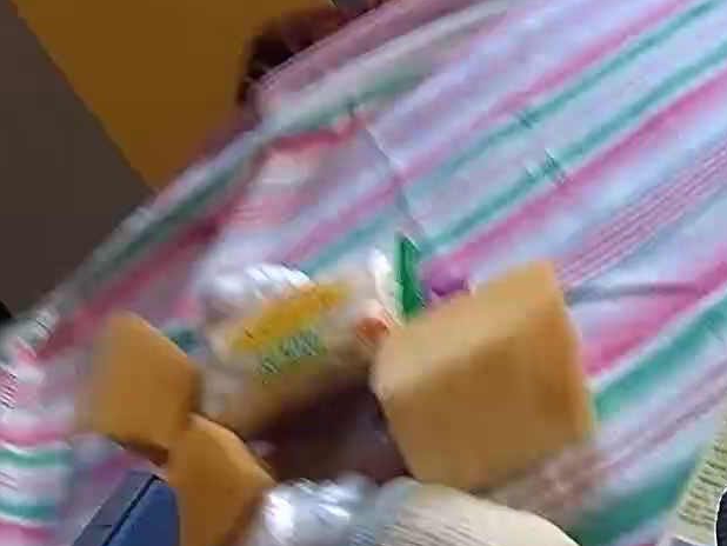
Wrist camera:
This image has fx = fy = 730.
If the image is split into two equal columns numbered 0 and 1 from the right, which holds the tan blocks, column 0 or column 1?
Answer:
column 0
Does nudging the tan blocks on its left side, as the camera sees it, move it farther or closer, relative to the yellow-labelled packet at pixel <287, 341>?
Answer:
farther
